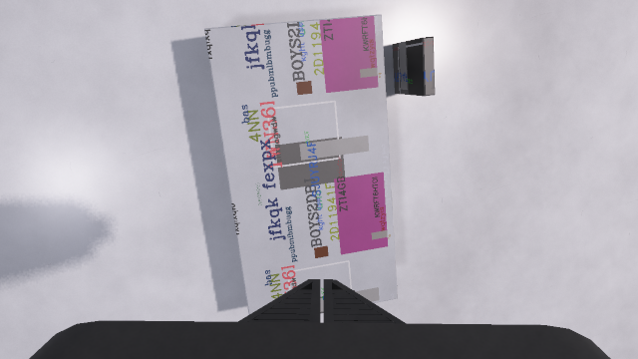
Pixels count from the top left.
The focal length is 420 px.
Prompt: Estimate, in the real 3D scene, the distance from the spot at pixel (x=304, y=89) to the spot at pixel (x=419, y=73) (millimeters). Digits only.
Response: 85

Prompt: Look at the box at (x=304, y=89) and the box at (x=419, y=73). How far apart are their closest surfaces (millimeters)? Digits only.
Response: 25

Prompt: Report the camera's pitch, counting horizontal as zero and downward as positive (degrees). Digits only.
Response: 73

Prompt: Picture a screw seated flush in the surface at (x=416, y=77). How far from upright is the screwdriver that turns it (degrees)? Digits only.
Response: 90

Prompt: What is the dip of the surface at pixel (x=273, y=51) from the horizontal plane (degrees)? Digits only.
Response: 0

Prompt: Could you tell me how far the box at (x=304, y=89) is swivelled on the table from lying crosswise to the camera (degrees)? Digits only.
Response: 84

